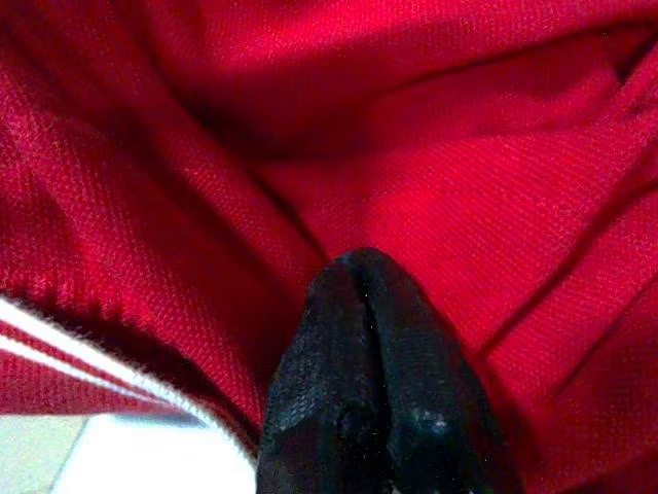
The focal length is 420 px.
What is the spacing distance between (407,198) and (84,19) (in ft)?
0.262

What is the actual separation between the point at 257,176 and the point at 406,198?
1.50 inches

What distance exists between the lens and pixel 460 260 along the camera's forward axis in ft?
0.301

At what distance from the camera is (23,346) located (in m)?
0.077

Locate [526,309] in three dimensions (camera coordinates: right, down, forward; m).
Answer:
(0.042, 0.013, 0.086)

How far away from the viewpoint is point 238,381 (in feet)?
0.240

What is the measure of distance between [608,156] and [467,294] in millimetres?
39

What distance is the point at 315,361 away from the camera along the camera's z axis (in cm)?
6.5

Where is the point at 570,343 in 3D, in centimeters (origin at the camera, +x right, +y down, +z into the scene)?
(4.9, 2.0, 8.2)

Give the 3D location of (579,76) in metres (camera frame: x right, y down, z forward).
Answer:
(0.054, -0.036, 0.088)

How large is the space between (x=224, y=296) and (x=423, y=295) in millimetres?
39

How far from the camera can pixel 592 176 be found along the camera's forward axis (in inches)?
3.17

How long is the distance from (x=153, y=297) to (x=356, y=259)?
40 mm

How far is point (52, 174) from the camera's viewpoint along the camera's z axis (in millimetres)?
69

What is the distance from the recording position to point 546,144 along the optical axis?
8.6 cm

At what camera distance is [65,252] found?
0.077 meters

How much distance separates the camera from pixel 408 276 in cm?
8.2
